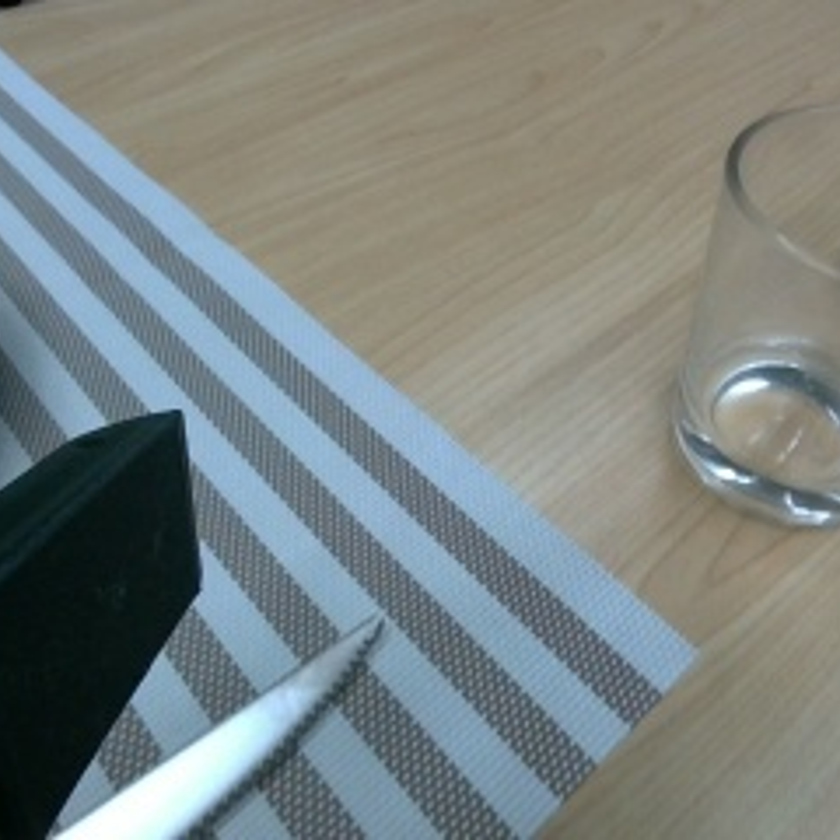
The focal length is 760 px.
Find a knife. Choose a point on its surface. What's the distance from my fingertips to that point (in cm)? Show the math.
Where the fingertips would meet: at (548, 464), depth ≈ 11.2 cm
Knife: at (243, 736), depth ≈ 16.4 cm
Ahead = object depth - fingertip depth = 16.4 - 11.2 = 5.2 cm
Right of the fingertips ≈ -6.1 cm
Down from the fingertips ≈ 6.2 cm
Total distance = sqrt(ahead^2 + right^2 + down^2) = sqrt(5.2^2 + (-6.1)^2 + 6.2^2) = 10.1 cm
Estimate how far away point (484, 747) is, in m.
0.17
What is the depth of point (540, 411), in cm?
23.0
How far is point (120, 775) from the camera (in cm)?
16.2
